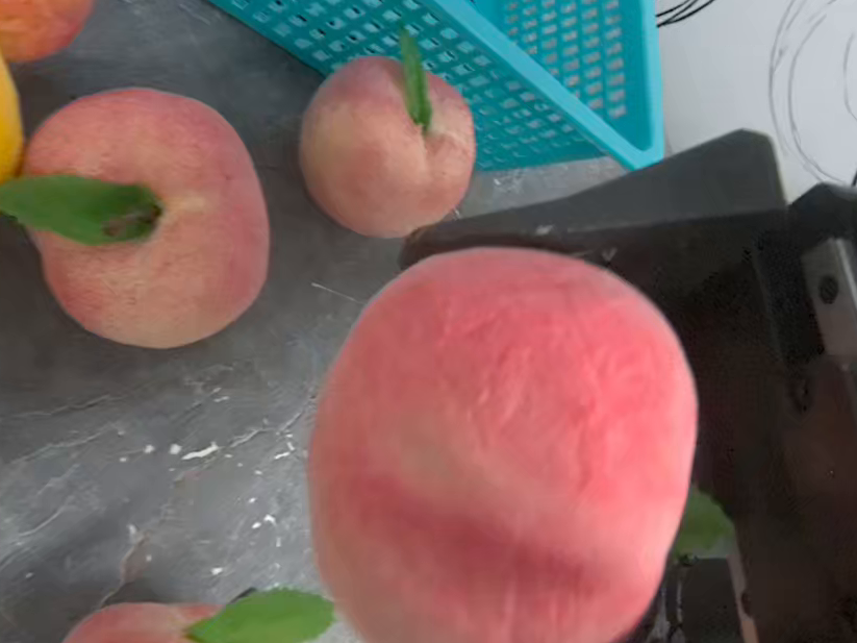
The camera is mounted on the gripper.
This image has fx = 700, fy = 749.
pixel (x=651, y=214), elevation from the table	197 mm
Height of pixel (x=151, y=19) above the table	0 mm
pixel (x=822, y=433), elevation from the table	213 mm
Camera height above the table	259 mm
